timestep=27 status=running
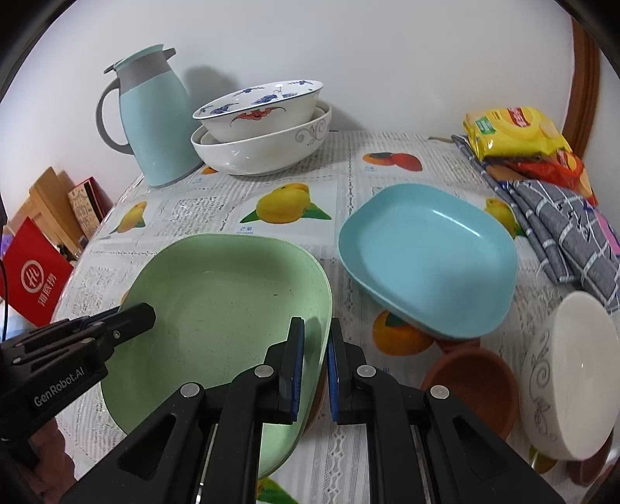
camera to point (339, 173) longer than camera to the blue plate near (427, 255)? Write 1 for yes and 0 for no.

1

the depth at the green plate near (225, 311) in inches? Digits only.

6.1

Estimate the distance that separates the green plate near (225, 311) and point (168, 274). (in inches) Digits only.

2.2

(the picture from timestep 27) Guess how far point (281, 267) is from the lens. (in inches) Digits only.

6.0

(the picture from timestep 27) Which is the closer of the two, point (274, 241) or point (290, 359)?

point (290, 359)

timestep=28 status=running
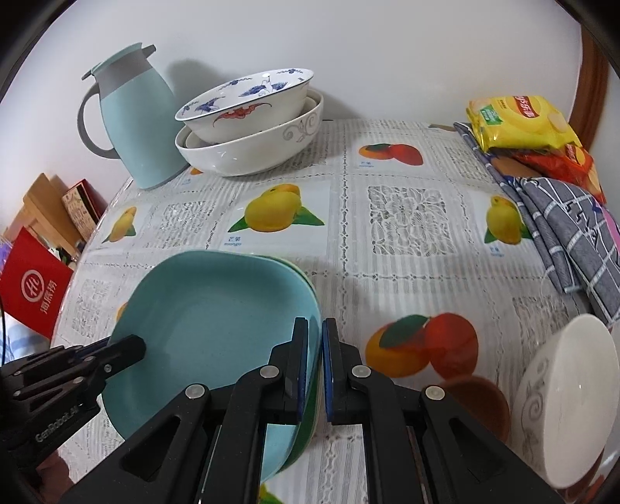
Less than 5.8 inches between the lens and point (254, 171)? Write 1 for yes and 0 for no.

0

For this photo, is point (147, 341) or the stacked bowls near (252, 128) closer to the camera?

point (147, 341)

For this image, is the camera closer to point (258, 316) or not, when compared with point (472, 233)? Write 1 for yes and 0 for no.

1

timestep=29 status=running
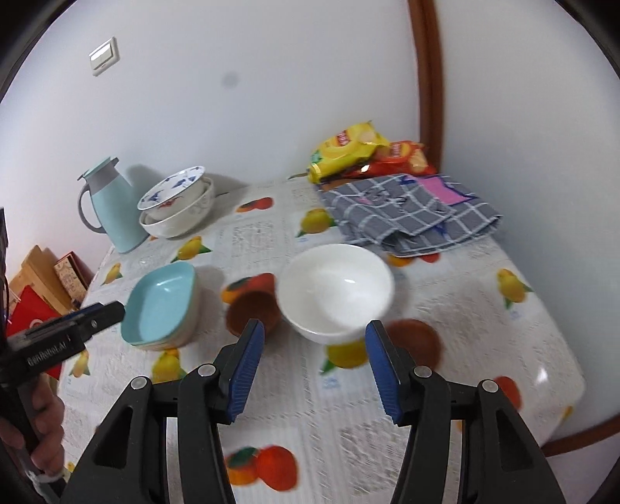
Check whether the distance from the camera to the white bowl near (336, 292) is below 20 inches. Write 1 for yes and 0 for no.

1

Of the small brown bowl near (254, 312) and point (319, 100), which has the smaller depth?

small brown bowl near (254, 312)

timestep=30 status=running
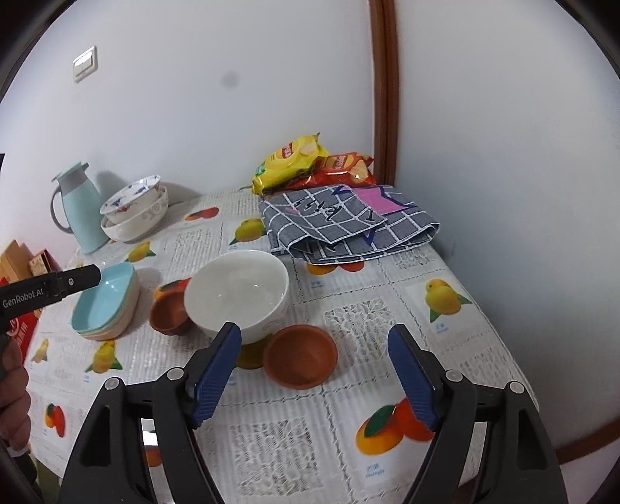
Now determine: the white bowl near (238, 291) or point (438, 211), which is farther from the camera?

point (438, 211)

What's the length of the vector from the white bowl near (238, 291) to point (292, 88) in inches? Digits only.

20.4

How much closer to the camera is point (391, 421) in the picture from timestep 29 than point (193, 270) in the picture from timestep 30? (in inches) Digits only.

6.8

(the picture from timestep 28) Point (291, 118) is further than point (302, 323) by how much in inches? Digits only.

5.1

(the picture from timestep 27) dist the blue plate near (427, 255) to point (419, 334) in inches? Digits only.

2.8

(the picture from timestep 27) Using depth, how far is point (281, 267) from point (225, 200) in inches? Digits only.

6.5

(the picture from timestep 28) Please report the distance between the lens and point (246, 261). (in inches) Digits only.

6.0

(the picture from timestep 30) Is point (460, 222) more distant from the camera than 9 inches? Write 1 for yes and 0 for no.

1

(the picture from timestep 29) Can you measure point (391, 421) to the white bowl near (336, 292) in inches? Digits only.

6.6

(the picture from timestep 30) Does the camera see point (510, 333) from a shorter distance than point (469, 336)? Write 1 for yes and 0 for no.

0

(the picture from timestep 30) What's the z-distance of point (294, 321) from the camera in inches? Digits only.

11.2

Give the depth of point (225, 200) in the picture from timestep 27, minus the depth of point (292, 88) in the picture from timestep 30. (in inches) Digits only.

-8.5

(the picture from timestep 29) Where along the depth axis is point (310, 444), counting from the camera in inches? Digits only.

7.2

